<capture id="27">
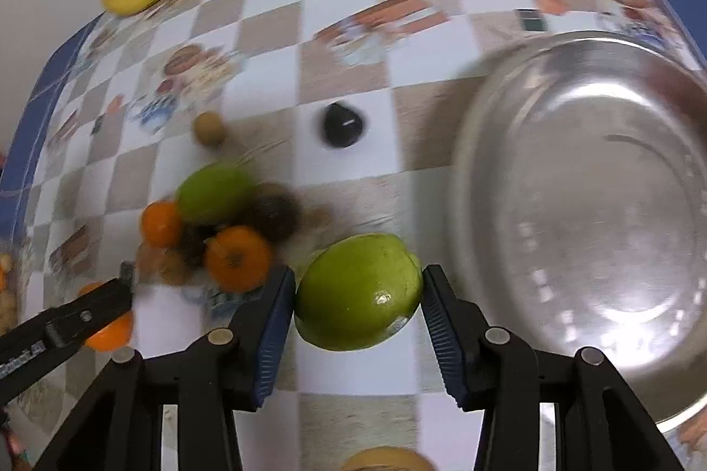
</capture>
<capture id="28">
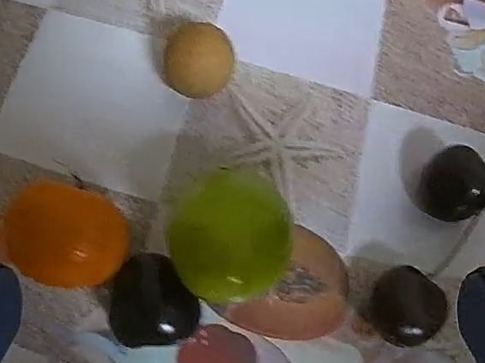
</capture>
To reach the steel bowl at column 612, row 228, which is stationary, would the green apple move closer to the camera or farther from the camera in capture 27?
Farther.
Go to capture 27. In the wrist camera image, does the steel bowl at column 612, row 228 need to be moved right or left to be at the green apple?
Left.
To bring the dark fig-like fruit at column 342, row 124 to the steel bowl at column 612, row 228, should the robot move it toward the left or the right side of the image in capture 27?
Right.
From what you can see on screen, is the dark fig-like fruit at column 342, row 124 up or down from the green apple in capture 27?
Up.
